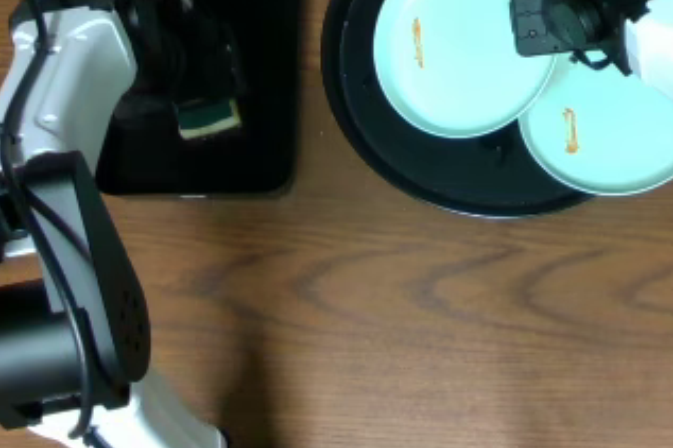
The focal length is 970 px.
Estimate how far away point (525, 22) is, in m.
0.78
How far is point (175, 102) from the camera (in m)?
0.83
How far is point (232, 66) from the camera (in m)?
0.84
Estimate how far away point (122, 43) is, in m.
0.63
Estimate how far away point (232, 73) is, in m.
0.84
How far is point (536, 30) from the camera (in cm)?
77.7
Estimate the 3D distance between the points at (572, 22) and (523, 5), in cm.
15.3
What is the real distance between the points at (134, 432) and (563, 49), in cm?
42.3
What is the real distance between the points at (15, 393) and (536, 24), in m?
0.46
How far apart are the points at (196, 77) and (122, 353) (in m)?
0.38
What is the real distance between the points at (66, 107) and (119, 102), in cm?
30.1
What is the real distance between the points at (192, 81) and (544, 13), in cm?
30.3
